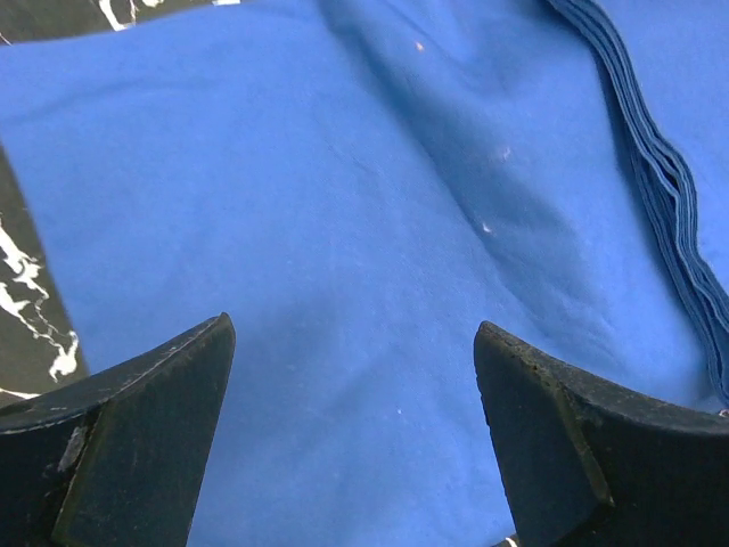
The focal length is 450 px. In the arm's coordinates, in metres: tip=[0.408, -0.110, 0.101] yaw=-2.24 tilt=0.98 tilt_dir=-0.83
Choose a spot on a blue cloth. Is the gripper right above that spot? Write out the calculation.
Blue cloth: at (366, 177)
Going straight down, the gripper lands at: (317, 328)
Offset right in the image ≈ 0.025 m
Offset up in the image ≈ 0.081 m
Image right, in the arm's axes = (cos(yaw), sin(yaw)) = (cos(-2.24), sin(-2.24)) = (-0.620, -0.784)
Image up, in the arm's axes = (-sin(yaw), cos(yaw)) = (0.784, -0.620)
Move = offset right × image right + offset up × image up = 0.025 × (-0.620, -0.784) + 0.081 × (0.784, -0.620) = (0.048, -0.070) m
Goal = tip + move = (0.408, -0.110) + (0.048, -0.070) = (0.456, -0.180) m
Distance to move = √(0.048² + (-0.070)²) = 0.085 m
Lined up (within 0.02 m)? 0.085 ≥ 0.02, so no
